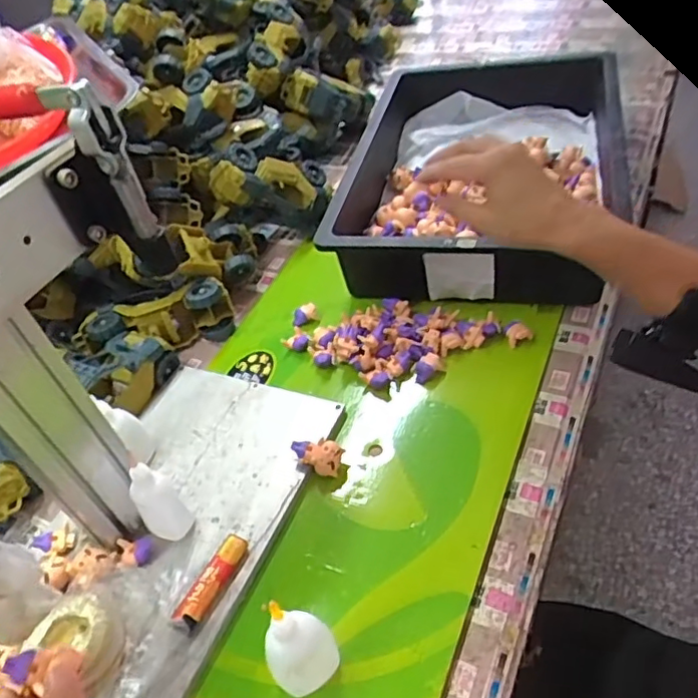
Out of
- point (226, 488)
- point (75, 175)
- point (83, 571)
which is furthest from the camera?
point (226, 488)

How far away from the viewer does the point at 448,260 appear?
60.5cm

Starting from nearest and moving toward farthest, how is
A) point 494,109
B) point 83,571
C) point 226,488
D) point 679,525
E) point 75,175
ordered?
point 75,175 → point 83,571 → point 226,488 → point 494,109 → point 679,525

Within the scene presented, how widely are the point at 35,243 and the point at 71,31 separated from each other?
1.604ft

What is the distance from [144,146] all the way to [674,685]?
0.729m

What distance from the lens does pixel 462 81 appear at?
0.812m

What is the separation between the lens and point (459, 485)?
51.7 centimetres

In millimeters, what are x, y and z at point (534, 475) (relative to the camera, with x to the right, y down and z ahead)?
(155, 106, 513)

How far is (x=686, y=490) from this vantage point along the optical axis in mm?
1151

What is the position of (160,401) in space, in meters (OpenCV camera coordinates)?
(-0.197, 0.055, 0.643)

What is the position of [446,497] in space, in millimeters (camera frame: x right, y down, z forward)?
(81, 124, 510)

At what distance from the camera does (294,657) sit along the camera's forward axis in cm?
39.2

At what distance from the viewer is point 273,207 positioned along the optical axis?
76.4 cm

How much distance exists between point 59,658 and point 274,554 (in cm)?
17.1

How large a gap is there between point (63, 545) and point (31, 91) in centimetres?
36.5

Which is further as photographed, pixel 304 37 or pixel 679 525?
pixel 679 525

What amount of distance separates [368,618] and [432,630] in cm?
4.8

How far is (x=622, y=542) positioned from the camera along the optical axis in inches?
44.17

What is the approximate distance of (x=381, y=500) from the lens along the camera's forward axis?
516 millimetres

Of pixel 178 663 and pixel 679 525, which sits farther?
pixel 679 525

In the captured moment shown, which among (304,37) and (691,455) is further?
(691,455)

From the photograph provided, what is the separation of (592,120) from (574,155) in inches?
3.49

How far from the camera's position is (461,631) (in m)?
0.437
